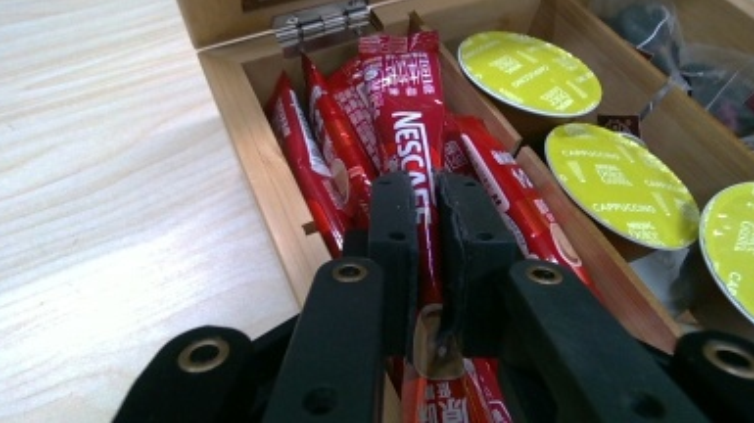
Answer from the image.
What should the robot do to move the lid near (753, 214) to where the shiny metal hinge near (316, 26) is? Give the distances along the camera's left/right, up/down and forward/back. [centimeters]
Left by 12.9 centimeters, up by 6.6 centimeters and forward by 3.3 centimeters
Seen from the wrist camera, is moving the lid near (753, 214) toward the red stick sachet near (345, 155) a move to the right or to the left?
Left
To head to the shiny metal hinge near (316, 26), should the red stick sachet near (345, 155) move down or up in the image?
Up
Does the shiny metal hinge near (316, 26) measure over 3 centimeters across?
No
